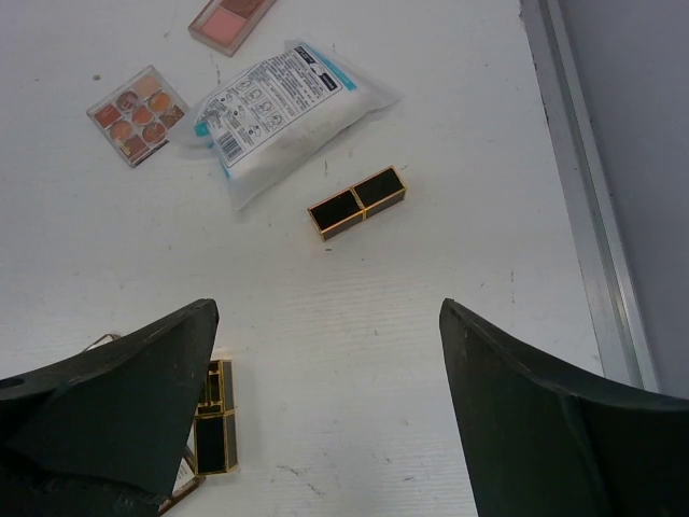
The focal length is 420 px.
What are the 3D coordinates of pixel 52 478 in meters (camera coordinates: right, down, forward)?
(-0.048, 0.035, 0.069)

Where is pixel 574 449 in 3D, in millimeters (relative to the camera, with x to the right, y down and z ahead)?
(36, 29, 65)

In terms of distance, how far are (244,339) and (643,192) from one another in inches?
12.93

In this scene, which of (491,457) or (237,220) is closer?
(491,457)

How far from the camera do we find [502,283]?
0.318m

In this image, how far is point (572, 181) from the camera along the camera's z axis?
0.345 m

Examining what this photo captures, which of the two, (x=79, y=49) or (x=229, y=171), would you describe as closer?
(x=229, y=171)

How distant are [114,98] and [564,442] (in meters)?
0.421

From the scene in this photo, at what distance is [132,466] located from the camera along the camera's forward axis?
94mm

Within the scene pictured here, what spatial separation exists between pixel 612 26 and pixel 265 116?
0.979 ft

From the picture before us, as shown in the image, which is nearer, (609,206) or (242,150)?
(242,150)

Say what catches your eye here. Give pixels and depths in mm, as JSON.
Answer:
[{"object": "metal rail", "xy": [587, 182], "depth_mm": 345}, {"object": "packet", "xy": [283, 108], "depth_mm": 310}, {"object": "black-gold tube", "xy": [357, 201], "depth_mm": 315}]

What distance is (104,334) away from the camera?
0.322 m

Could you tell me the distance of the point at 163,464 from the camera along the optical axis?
10.9 cm

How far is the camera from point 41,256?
33.9cm

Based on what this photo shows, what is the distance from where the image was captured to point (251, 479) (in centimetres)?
29.3

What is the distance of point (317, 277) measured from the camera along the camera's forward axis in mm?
325

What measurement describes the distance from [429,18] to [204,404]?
37.1cm
